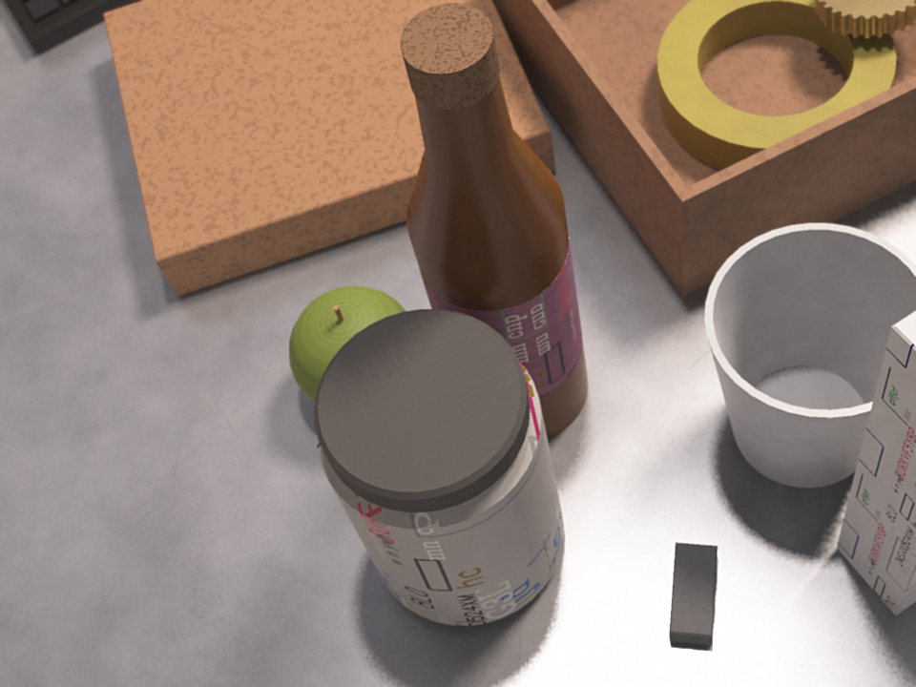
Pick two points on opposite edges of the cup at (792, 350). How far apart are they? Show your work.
Actual size ≈ 11.0 cm
Endpoints: (750, 463), (840, 225)
Apparent size = √((840 - 750)² + (463 - 225)²) = 254 px
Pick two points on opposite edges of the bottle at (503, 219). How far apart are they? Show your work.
Actual size ≈ 5.9 cm
Endpoints: (408, 233), (565, 211)
Apparent size = √((565 - 408)² + (233 - 211)²) = 159 px
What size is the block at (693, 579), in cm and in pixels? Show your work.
Actual size ≈ 4.1 cm
Endpoints: (690, 643), (696, 544)
Apparent size = √((696 - 690)² + (643 - 544)²) = 99 px
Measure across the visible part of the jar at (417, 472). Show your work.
Actual size ≈ 8.0 cm
Endpoints: (333, 490), (547, 446)
Apparent size = √((547 - 333)² + (490 - 446)²) = 218 px
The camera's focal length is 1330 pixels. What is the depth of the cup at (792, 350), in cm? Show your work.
Depth = focal length · actual size / apparent size = 1330 · 11.0 / 254 = 57.6 cm
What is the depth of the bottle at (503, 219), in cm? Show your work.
Depth = focal length · actual size / apparent size = 1330 · 5.9 / 159 = 49.4 cm
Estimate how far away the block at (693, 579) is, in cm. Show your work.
Depth = focal length · actual size / apparent size = 1330 · 4.1 / 99 = 55.1 cm
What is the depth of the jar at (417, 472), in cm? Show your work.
Depth = focal length · actual size / apparent size = 1330 · 8.0 / 218 = 48.8 cm
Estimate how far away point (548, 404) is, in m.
0.576
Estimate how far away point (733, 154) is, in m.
0.645
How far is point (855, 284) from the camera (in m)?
0.547
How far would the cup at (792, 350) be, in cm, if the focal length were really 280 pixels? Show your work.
Depth = focal length · actual size / apparent size = 280 · 11.0 / 254 = 12.1 cm
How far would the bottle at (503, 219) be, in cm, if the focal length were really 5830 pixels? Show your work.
Depth = focal length · actual size / apparent size = 5830 · 5.9 / 159 = 216.3 cm
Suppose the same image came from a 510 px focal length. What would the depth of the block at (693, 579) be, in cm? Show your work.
Depth = focal length · actual size / apparent size = 510 · 4.1 / 99 = 21.1 cm
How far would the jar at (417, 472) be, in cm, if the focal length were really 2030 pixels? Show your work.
Depth = focal length · actual size / apparent size = 2030 · 8.0 / 218 = 74.5 cm
